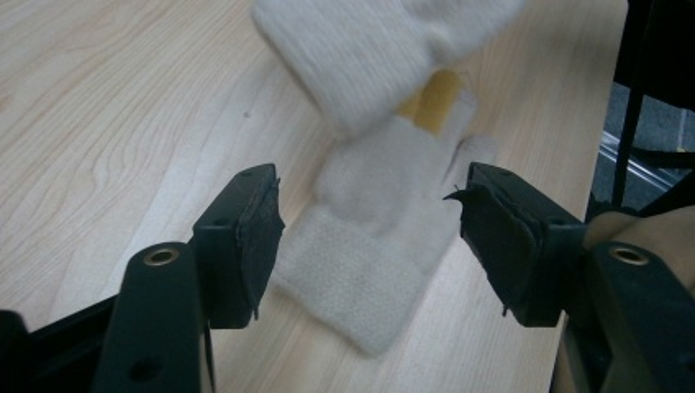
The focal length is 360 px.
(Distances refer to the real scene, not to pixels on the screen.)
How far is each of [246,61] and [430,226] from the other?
0.17 meters

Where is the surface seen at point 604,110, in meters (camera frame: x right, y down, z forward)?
(0.213, -0.072, 0.294)

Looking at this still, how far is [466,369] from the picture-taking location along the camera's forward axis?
0.19m

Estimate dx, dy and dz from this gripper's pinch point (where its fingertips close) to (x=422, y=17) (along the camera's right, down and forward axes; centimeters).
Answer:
(2.6, -6.9, 3.7)

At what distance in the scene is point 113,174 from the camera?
202 mm

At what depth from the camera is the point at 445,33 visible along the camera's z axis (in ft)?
0.48

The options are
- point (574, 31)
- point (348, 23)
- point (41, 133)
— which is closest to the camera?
point (348, 23)

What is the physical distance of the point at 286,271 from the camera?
0.595 ft

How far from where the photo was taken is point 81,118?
212mm

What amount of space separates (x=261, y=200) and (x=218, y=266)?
21mm

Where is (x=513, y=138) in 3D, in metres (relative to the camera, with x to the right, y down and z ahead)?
(0.124, -0.044, 0.265)

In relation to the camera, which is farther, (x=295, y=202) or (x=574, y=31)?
(x=574, y=31)

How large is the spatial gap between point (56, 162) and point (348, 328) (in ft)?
0.61

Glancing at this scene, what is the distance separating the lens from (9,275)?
173 mm

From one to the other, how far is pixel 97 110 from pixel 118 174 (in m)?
0.05

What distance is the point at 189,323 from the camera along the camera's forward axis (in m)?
0.06

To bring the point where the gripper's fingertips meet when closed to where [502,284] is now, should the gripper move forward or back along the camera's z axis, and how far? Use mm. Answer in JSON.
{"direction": "back", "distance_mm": 19}

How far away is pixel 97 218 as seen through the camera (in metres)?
0.19

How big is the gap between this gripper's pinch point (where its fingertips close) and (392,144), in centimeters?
11.4

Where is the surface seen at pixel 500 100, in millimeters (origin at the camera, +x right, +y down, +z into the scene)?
(120, -75, 278)

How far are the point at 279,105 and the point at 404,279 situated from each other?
139 millimetres

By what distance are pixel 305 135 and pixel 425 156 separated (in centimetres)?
7.9

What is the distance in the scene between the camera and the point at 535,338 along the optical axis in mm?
207

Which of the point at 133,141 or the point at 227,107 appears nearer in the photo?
the point at 133,141

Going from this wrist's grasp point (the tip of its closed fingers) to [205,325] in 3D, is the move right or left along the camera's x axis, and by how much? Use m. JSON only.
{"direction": "left", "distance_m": 0.031}

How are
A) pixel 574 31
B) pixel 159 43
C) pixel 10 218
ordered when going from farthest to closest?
1. pixel 574 31
2. pixel 159 43
3. pixel 10 218

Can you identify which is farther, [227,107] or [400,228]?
[227,107]
